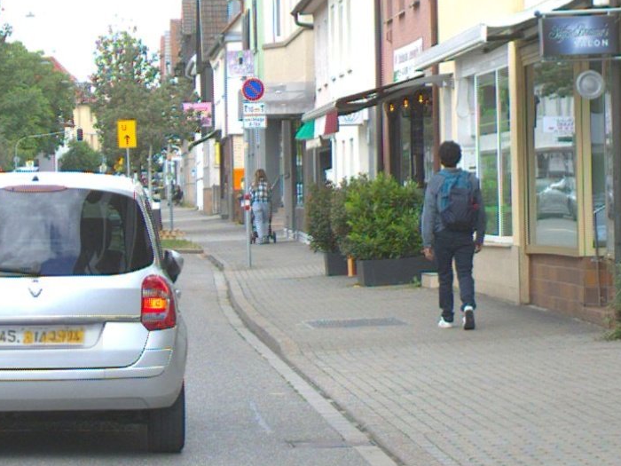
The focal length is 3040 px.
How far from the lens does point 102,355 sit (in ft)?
52.6

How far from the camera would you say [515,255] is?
34935 millimetres

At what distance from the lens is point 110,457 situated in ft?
56.8

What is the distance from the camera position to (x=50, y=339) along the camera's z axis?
15.9 m

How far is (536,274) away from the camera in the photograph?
3326 cm

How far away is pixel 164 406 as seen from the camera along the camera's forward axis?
1607 cm

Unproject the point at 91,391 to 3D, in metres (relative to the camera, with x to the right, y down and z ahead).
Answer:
(-1.15, 0.83, 15.90)

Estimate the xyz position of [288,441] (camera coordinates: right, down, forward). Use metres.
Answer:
(-0.13, 1.26, 18.52)

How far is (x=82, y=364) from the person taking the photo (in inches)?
626

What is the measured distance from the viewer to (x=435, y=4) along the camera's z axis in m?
44.2

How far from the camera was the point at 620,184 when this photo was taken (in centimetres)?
2858

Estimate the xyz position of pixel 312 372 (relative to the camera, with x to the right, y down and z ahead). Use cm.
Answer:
(2, 114, 2517)
